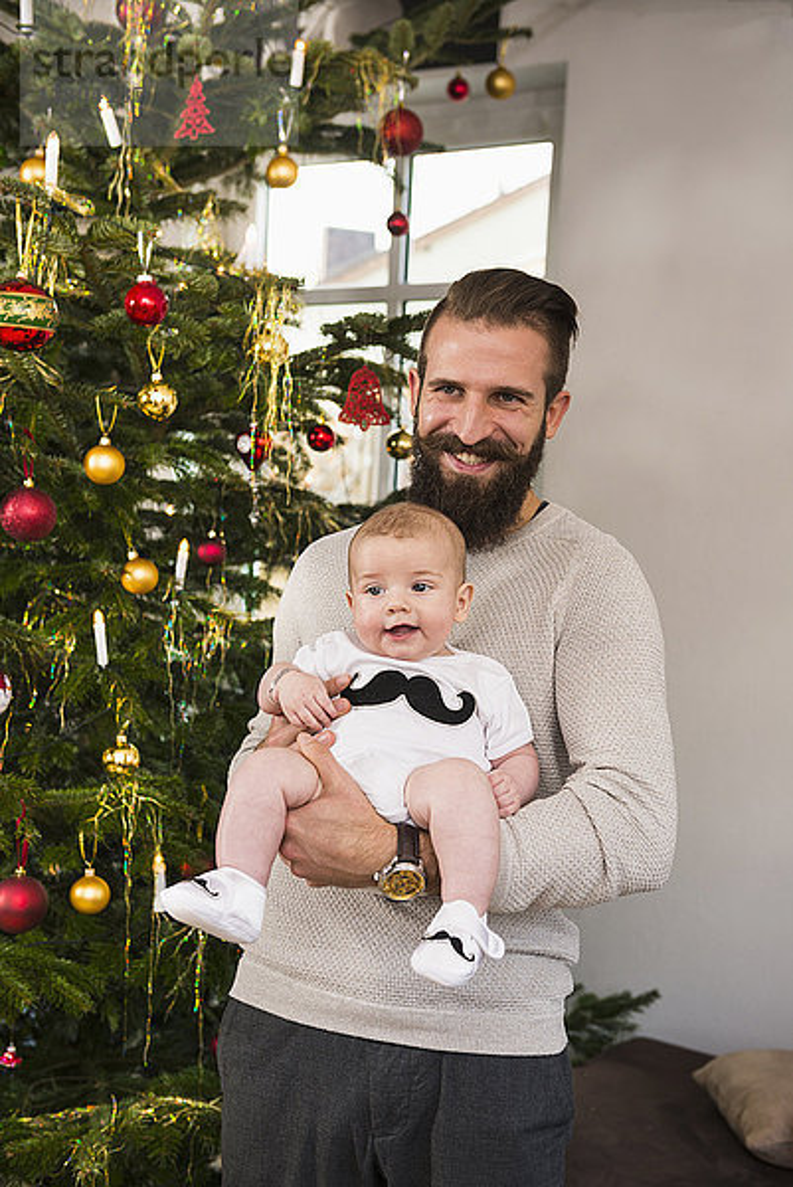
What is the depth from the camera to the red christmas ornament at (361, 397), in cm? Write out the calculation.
Edge pixels: (364, 365), (364, 431)
Actual size across the line of sight ≈ 12.0 cm
Size in the image = 431 − 365 = 66 px
Focal length ≈ 1260 px
Depth = focal length × actual size / size in the image = 1260 × 12.0 / 66 = 229.1 cm
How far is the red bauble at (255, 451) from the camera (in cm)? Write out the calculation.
Edge pixels: (252, 432), (252, 471)
Actual size across the line of sight ≈ 7.2 cm
Size in the image = 471 − 432 = 39 px
Depth = focal length × actual size / size in the image = 1260 × 7.2 / 39 = 232.6 cm
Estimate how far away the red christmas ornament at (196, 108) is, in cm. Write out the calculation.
Edge pixels: (196, 74), (178, 140)
Actual size across the line of sight ≈ 12.9 cm
Size in the image = √((196 − 178)² + (140 − 74)²) = 68 px
Depth = focal length × actual size / size in the image = 1260 × 12.9 / 68 = 239.0 cm
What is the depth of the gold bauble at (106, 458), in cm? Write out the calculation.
Edge pixels: (88, 480), (119, 450)
Actual size across the line of sight ≈ 6.7 cm
Size in the image = √((119 − 88)² + (480 − 450)²) = 43 px
Depth = focal length × actual size / size in the image = 1260 × 6.7 / 43 = 196.3 cm
